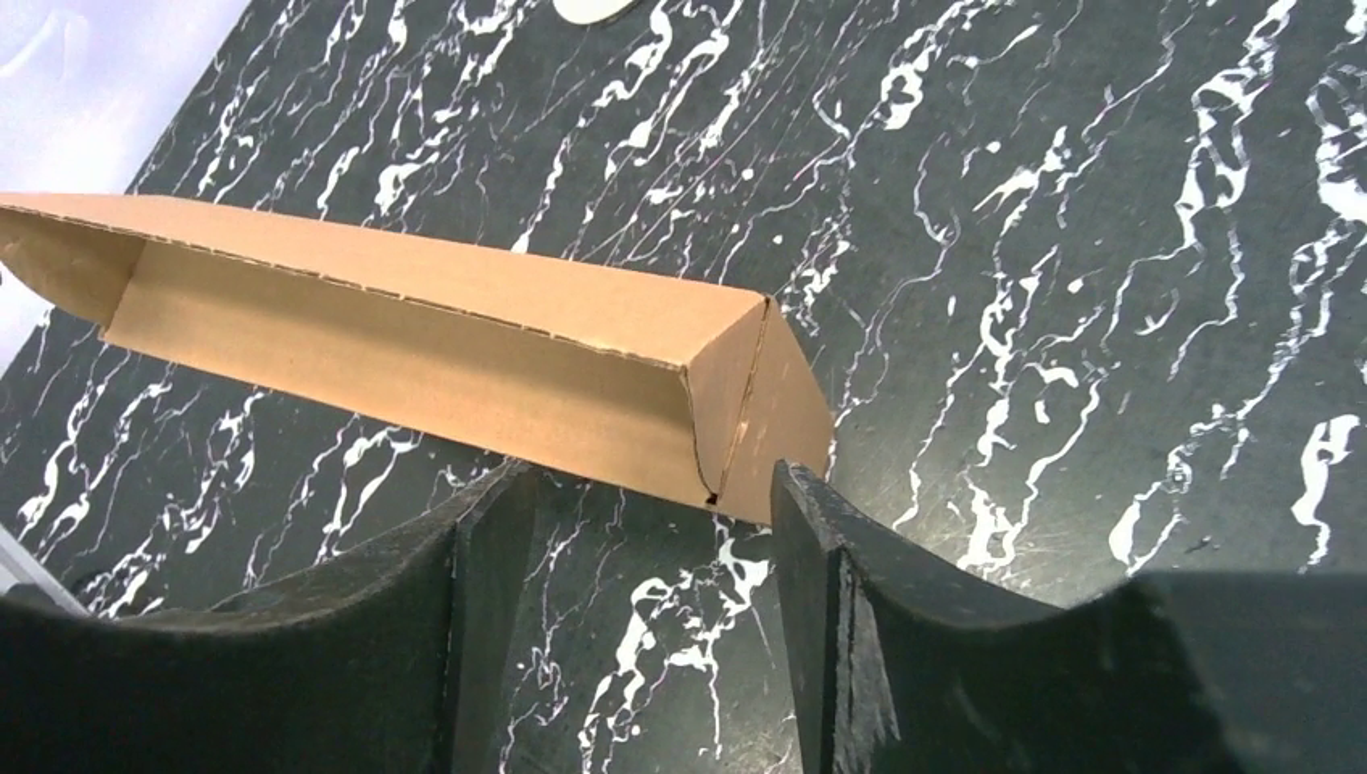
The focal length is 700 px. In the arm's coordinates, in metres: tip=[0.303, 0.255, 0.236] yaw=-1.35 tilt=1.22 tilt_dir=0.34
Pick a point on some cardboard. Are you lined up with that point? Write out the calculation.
Cardboard: pixel (619, 374)
Where the gripper would land if lowered vertically: (701, 508)
Error right in the image ≈ -0.022 m
Error up in the image ≈ 0.039 m
Image right, in the arm's axes = (cos(yaw), sin(yaw)) = (cos(-1.35), sin(-1.35)) = (0.219, -0.976)
Image up, in the arm's axes = (-sin(yaw), cos(yaw)) = (0.976, 0.219)
Move = error right * image right + error up * image up = -0.022 * (0.219, -0.976) + 0.039 * (0.976, 0.219) = (0.033, 0.030) m
Target = tip + move = (0.303, 0.255) + (0.033, 0.030) = (0.336, 0.285) m
Length of the move = sqrt(0.033^2 + 0.030^2) = 0.045 m
Lined up (within 0.02 m)? 0.045 >= 0.02, so no
